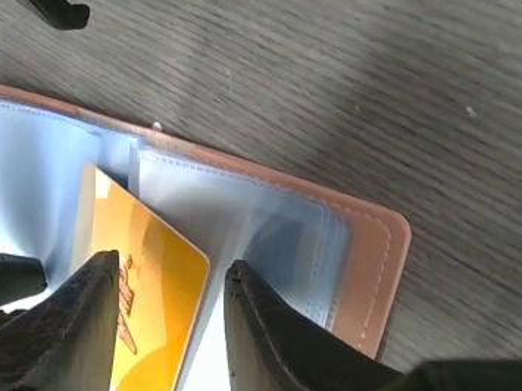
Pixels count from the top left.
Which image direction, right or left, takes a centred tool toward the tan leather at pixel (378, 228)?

Right

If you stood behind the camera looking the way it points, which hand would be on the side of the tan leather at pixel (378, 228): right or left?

Right

